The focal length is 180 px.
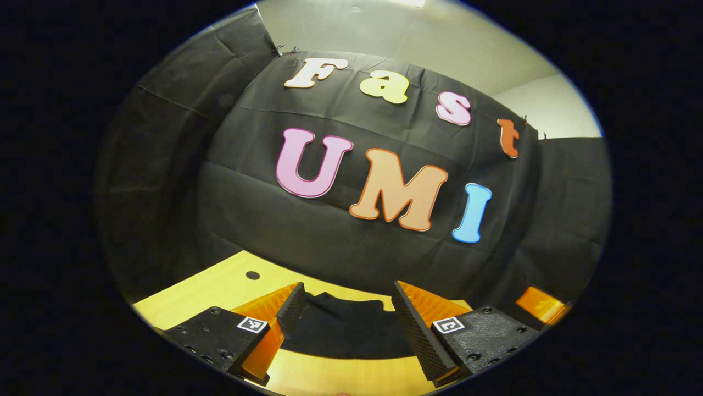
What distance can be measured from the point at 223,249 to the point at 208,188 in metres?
0.344

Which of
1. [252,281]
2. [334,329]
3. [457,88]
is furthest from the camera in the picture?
[457,88]

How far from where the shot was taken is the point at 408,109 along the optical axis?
0.620m

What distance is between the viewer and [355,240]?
647 millimetres

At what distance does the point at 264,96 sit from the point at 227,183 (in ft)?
1.686

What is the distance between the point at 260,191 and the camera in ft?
2.073

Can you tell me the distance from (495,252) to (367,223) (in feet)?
2.296

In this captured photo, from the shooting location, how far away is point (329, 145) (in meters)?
0.621

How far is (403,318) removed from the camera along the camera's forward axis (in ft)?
0.318

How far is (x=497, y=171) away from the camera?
60.9 centimetres

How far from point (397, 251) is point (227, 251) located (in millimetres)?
773

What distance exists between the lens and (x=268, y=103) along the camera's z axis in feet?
2.088

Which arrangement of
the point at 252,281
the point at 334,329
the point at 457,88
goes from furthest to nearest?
1. the point at 457,88
2. the point at 252,281
3. the point at 334,329

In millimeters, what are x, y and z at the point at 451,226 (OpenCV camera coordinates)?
(414, 124, 627)

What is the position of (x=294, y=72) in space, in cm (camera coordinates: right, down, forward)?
(-29.0, -73.9, 62.3)

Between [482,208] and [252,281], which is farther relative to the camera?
[482,208]

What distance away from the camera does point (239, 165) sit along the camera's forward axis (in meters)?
0.634

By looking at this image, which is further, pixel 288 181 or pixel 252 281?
pixel 288 181

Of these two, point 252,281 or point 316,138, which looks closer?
point 252,281

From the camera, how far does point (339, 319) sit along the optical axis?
0.399m

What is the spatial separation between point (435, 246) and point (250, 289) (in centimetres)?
71.0

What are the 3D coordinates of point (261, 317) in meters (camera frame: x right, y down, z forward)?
(-0.055, 0.082, 0.072)

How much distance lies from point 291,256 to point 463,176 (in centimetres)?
80.7
